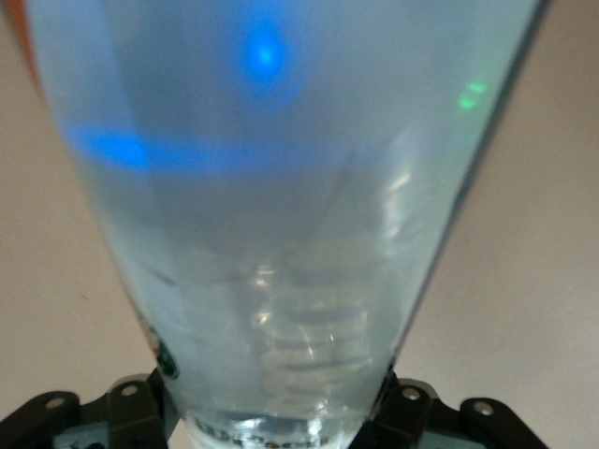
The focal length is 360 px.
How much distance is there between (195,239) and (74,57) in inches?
2.67

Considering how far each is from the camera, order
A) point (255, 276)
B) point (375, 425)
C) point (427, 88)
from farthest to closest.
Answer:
point (255, 276)
point (427, 88)
point (375, 425)

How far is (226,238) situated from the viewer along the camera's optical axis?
13.6 centimetres

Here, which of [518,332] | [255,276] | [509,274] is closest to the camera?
[255,276]

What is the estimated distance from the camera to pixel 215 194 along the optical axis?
0.130m

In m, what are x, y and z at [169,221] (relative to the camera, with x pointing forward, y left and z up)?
(0.134, 0.049, 0.003)

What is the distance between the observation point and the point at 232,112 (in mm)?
117

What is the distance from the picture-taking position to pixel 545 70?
0.386 ft

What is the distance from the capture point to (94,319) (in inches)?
7.47

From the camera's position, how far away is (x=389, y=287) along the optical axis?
0.173 m

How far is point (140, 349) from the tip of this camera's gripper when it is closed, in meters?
0.094

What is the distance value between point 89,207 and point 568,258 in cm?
21.7

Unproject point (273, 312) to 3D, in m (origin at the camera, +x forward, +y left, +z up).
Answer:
(0.139, 0.011, -0.032)

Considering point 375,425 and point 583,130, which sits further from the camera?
point 583,130

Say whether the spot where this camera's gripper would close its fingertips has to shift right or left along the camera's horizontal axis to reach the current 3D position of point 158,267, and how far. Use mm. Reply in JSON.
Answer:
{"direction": "left", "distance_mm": 47}

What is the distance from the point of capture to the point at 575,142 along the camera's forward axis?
13.4cm

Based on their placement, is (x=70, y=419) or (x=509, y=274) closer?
(x=70, y=419)

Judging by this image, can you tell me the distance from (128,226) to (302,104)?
80mm

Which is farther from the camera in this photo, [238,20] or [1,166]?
[1,166]

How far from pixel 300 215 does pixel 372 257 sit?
0.040 meters

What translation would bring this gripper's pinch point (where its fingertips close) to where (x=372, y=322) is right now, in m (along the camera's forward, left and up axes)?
(0.011, -0.044, 0.017)

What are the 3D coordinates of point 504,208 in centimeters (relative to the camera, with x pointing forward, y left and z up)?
(15.3, -8.6, 0.9)

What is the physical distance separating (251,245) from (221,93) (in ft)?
0.178

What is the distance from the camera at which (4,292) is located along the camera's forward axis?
0.175 meters

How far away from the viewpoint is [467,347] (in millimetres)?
219

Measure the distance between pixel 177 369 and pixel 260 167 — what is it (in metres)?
0.080

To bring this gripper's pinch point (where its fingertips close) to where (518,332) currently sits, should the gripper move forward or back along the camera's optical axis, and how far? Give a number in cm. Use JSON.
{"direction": "forward", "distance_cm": 4.6}
